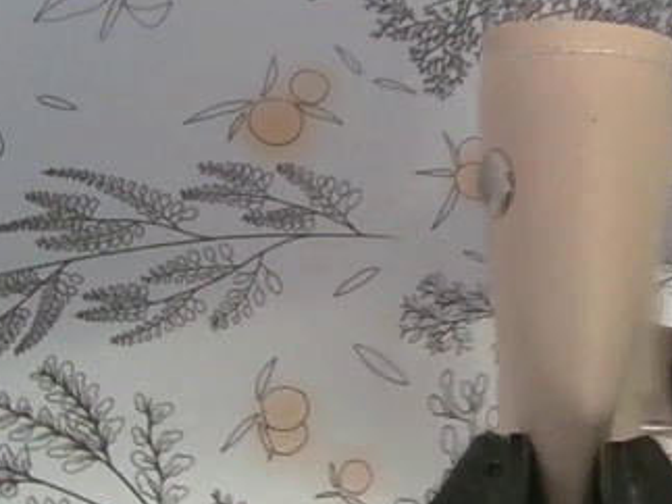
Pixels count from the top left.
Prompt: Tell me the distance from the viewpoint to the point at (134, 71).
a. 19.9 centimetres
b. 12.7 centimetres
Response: a.

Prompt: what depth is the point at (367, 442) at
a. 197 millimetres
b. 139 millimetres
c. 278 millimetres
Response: a.

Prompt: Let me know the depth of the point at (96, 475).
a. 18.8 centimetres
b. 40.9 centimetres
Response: a.

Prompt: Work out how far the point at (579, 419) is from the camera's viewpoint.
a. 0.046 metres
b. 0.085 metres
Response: b.

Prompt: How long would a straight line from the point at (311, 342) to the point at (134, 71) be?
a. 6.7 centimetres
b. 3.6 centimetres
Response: a.

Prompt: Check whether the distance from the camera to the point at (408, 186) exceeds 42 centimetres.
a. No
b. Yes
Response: a.

